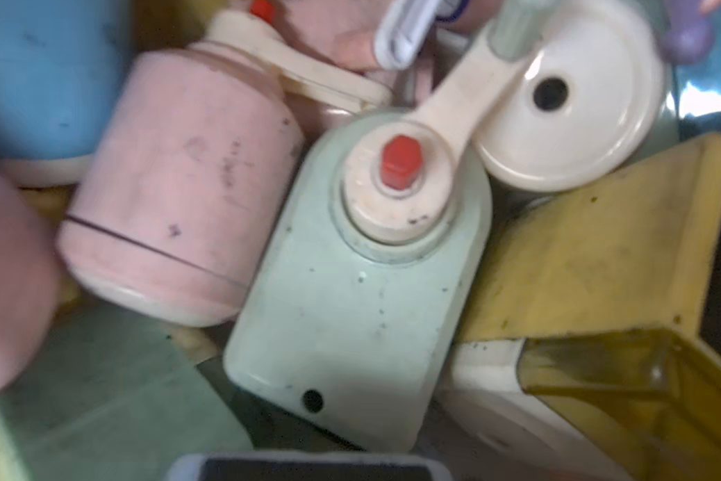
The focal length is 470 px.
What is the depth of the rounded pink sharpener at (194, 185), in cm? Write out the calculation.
Real size ≈ 4.9 cm
Endpoints: (98, 147), (276, 218)
Size in pixels = sqrt((276 - 98)^2 + (218 - 147)^2) = 192 px
Distance = focal length * real size / size in pixels = 470 * 4.9 / 192 = 12.0 cm
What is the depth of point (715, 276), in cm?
8.5
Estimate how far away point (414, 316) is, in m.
0.119
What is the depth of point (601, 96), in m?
0.116
